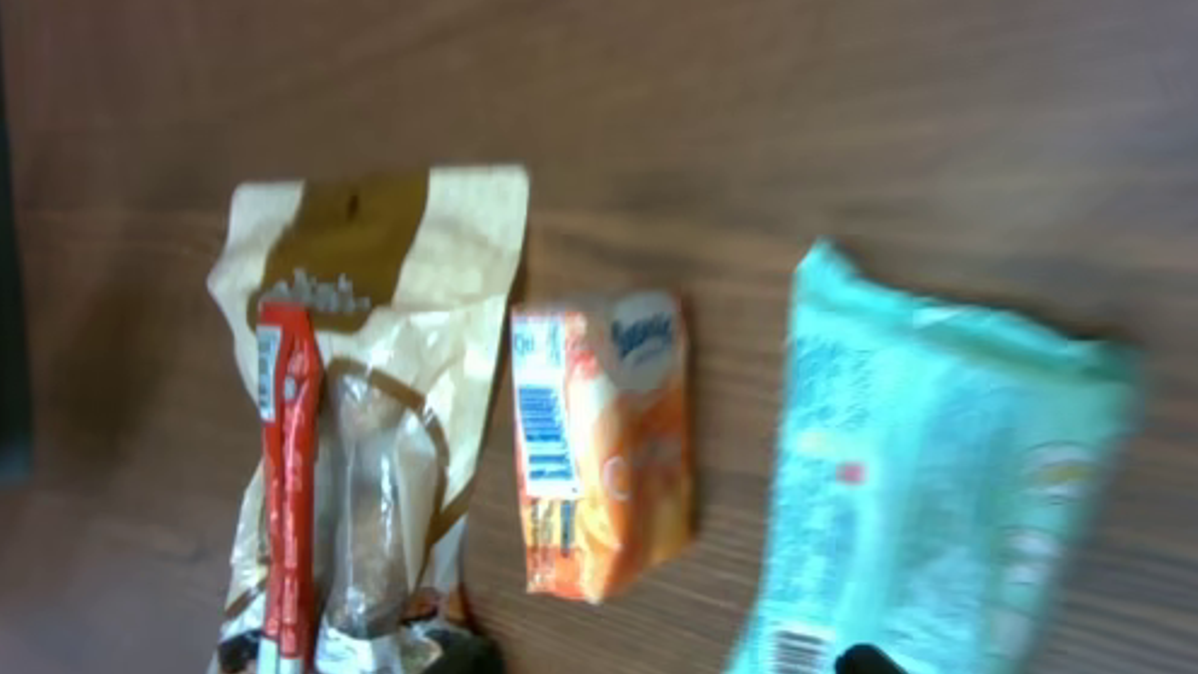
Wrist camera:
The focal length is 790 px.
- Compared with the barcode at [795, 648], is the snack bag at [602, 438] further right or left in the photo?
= left
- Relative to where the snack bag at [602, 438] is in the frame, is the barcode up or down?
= down
